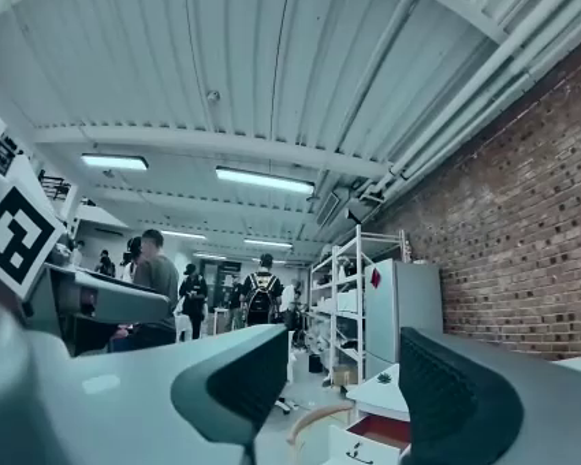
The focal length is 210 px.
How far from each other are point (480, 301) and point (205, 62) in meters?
2.806

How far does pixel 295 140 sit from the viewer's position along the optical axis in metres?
2.153

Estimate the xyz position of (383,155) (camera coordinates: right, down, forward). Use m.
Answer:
(1.056, -0.913, 2.146)

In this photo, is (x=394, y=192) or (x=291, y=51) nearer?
(x=291, y=51)

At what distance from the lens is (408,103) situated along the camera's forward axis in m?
1.426

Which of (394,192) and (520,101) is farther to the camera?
(394,192)

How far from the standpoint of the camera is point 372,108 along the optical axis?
159.5 cm

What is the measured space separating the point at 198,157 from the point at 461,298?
3.329m

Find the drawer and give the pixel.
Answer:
(380, 432)

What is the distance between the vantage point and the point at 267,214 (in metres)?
4.063

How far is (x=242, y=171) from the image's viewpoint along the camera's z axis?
2.307 metres

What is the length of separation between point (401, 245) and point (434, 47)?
189.6 centimetres

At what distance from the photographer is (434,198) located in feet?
5.474

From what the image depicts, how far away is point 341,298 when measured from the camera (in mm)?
2520

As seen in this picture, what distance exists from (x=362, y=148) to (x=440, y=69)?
3.814ft

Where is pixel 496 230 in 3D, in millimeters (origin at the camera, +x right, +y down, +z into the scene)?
(1387, 2, 971)

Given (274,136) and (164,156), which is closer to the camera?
(274,136)

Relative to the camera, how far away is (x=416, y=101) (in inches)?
54.44
